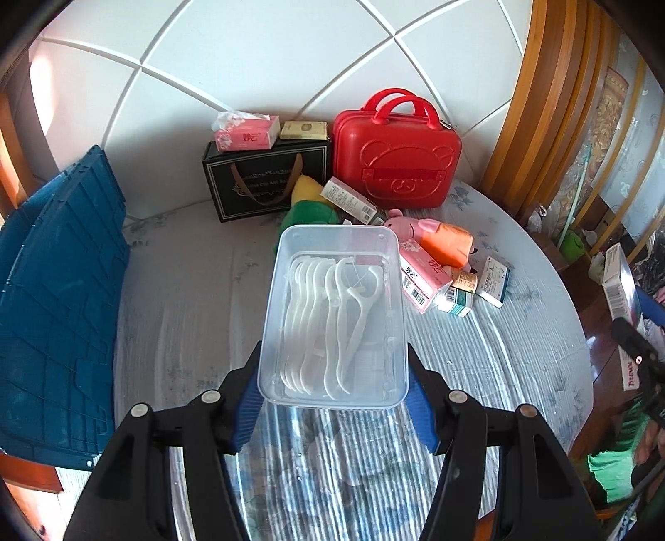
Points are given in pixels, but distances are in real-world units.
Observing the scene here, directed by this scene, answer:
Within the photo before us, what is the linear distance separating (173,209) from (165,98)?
336 mm

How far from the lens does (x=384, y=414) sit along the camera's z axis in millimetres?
357

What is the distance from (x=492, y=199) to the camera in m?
0.81

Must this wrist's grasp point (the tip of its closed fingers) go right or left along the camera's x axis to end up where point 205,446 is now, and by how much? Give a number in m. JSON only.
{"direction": "left", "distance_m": 0.034}

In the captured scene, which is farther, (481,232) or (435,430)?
(481,232)

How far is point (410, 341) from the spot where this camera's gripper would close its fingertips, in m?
0.34

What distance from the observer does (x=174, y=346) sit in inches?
15.74

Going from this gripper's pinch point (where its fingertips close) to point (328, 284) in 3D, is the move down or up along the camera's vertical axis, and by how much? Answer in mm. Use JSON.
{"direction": "up", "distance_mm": 34}

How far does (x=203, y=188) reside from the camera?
61.4cm

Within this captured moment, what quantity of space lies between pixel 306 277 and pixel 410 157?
0.49 meters

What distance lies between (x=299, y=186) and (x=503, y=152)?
0.71 m

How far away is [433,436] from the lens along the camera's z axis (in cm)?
6.2

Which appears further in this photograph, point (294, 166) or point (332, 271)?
point (294, 166)

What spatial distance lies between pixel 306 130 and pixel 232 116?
0.548 feet

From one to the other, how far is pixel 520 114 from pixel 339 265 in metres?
0.88

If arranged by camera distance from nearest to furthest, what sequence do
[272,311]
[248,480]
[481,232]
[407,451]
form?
1. [272,311]
2. [248,480]
3. [407,451]
4. [481,232]

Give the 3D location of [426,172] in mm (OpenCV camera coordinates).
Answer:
(220, -252, 526)

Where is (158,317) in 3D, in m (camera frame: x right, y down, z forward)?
(-0.354, 0.073, 0.430)

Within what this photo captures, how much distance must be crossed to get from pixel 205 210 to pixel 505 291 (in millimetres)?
781

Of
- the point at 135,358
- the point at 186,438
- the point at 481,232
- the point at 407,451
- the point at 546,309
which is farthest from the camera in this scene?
the point at 481,232

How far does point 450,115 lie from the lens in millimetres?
612

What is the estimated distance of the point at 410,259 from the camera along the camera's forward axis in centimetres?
42.7

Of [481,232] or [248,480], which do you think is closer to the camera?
[248,480]

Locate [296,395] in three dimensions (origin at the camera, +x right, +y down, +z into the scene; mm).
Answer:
(-13, 43, 90)

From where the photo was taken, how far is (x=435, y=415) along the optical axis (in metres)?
0.07

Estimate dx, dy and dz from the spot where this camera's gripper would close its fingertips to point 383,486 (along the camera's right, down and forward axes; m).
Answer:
(0.078, 0.273, 0.157)

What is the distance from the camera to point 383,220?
1.603 feet
